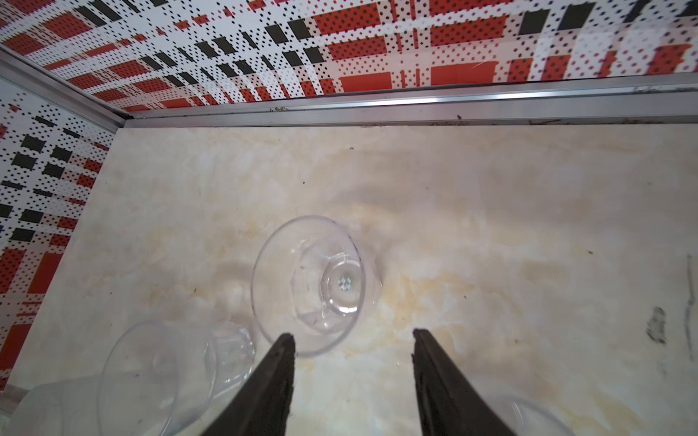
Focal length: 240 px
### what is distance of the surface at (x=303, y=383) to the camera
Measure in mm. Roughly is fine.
231

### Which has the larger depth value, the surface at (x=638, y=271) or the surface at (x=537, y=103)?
surface at (x=537, y=103)

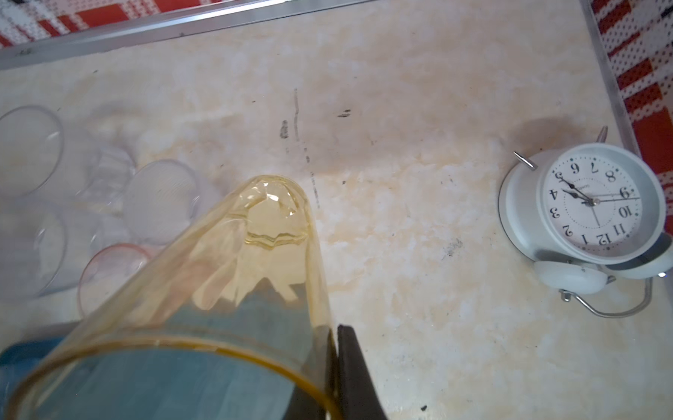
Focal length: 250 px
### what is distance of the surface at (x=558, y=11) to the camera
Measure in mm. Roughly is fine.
319

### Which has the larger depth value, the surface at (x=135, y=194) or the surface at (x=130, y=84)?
surface at (x=130, y=84)

